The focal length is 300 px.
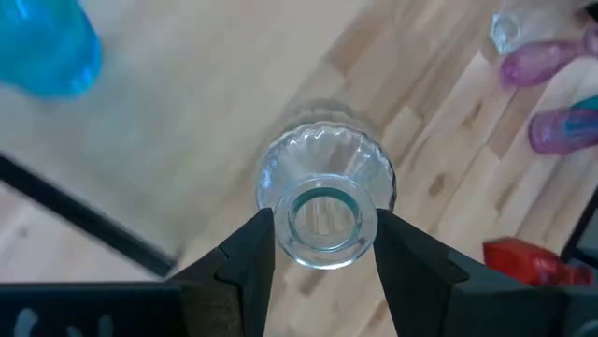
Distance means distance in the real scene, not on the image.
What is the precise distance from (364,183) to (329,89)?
11.57 inches

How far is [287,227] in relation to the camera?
0.105 meters

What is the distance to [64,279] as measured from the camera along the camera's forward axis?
306 mm

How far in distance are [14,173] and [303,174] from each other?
0.181 meters

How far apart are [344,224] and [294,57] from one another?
0.155 m

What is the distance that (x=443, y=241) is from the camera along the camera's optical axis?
0.427m

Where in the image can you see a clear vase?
(325, 197)

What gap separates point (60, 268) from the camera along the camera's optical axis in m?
0.304

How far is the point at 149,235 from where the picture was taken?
0.193 meters

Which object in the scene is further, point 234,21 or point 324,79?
point 324,79

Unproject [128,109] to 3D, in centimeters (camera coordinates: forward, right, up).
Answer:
(19.1, -10.9, 3.9)

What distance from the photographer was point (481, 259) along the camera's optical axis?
444mm

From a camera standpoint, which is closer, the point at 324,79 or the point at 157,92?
the point at 157,92

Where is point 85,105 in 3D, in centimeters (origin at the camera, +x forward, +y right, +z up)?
(18.4, -13.2, 4.0)

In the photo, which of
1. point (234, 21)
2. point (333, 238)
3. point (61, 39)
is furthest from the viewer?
point (234, 21)

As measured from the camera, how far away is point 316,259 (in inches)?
4.20

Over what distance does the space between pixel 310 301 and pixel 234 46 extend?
0.998ft

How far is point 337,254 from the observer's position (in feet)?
0.347
